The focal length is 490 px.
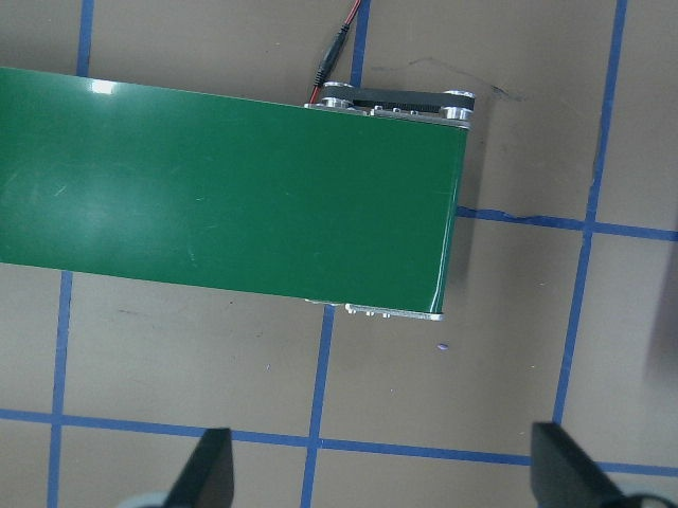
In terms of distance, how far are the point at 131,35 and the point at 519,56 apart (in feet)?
1.150

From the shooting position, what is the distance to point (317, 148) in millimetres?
382

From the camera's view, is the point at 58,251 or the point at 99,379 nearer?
the point at 58,251

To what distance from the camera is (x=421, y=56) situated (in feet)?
1.465

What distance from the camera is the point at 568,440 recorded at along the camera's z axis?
12.9 centimetres

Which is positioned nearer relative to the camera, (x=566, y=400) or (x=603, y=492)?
(x=603, y=492)

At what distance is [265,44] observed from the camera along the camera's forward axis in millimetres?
439

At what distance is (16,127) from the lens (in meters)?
0.369

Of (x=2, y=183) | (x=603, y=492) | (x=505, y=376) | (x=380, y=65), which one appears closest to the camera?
(x=603, y=492)

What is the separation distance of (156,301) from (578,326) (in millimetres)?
408

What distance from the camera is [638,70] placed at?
1.501 feet

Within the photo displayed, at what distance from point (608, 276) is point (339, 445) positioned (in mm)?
311

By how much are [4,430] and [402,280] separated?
406 millimetres

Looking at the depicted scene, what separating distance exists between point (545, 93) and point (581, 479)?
419 mm

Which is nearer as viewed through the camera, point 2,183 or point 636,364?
point 2,183

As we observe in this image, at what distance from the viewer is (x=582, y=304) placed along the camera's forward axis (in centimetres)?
47.9

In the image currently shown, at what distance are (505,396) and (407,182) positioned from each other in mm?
247

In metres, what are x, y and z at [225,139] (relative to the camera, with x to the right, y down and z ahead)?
(-0.091, -0.088, 0.378)

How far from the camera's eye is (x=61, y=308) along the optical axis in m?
0.456

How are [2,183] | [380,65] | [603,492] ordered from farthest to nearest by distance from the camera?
[380,65] → [2,183] → [603,492]

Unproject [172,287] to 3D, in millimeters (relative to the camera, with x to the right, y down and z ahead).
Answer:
(-160, 32, 459)

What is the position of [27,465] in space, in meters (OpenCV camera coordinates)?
(-0.306, 0.205, 0.470)

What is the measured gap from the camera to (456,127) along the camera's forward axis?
1.263ft
